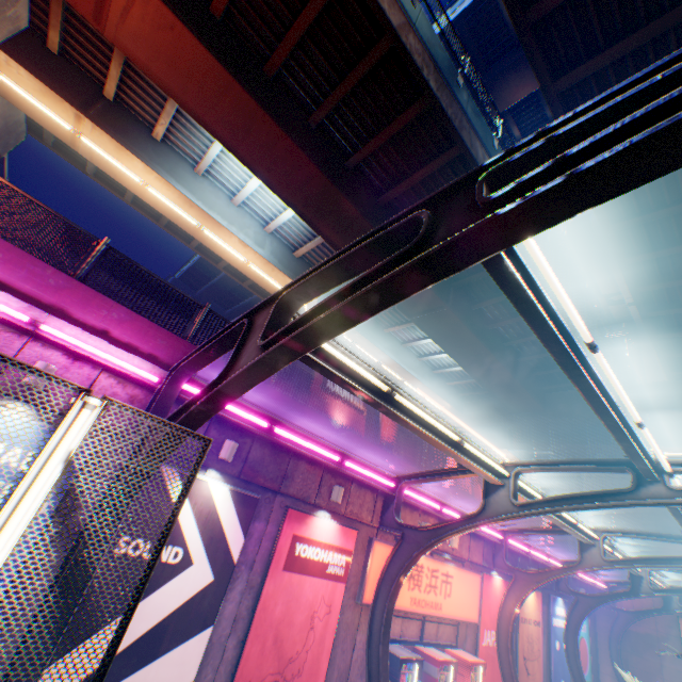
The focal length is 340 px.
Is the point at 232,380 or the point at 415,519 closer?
the point at 232,380

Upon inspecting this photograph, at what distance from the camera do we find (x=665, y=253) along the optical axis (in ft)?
37.9

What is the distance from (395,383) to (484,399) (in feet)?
21.3

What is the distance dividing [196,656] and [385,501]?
561cm

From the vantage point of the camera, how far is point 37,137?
49.1 ft

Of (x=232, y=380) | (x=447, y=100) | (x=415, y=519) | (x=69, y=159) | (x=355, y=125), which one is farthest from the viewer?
(x=69, y=159)

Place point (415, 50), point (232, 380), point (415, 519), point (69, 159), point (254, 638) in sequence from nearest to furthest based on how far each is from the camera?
point (232, 380) → point (254, 638) → point (415, 50) → point (415, 519) → point (69, 159)

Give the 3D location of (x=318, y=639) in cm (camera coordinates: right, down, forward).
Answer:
(-57, 744, 849)

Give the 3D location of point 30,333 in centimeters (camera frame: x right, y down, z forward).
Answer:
(-545, -14, 598)

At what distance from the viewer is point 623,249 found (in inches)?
488

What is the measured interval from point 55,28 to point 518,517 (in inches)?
744

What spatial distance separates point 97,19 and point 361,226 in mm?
8927

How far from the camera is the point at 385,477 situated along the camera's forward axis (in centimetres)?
996

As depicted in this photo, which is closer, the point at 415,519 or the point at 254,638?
the point at 254,638

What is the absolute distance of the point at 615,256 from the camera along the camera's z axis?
1225cm

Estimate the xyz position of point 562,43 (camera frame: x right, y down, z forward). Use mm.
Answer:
(5329, -7179, 8219)

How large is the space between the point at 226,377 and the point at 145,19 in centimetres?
1004

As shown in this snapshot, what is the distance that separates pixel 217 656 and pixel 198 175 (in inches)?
604

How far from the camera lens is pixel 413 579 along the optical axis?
10992 mm

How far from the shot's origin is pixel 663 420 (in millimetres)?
17734

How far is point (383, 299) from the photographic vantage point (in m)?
3.01

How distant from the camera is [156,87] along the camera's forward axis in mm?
11688

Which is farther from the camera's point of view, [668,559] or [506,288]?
[668,559]
